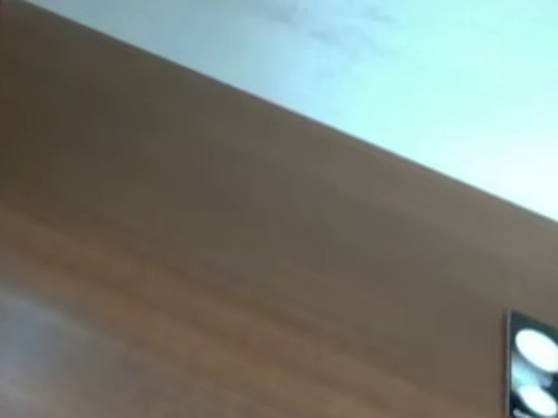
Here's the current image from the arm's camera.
the pale wall at (478, 49) depth = 84cm
point (114, 63) depth = 89cm
point (253, 176) depth = 78cm
point (75, 235) depth = 61cm
point (385, 301) depth = 67cm
point (447, 95) depth = 88cm
point (75, 235) → the pale wall at (478, 49) length = 55cm
